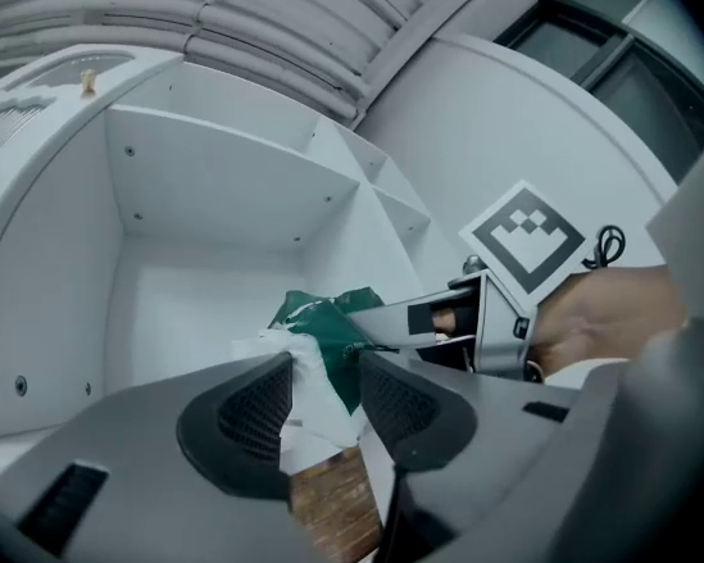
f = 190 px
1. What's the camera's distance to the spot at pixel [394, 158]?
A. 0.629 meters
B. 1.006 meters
B
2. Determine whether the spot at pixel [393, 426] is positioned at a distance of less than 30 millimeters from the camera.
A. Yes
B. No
B
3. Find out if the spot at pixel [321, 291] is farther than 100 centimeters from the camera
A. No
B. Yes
A
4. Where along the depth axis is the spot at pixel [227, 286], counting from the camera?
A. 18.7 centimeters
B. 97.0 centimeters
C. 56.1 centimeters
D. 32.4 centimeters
D
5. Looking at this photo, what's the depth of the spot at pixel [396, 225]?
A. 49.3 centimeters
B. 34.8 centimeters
A
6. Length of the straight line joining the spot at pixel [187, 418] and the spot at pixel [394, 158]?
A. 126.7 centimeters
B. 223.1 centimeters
A
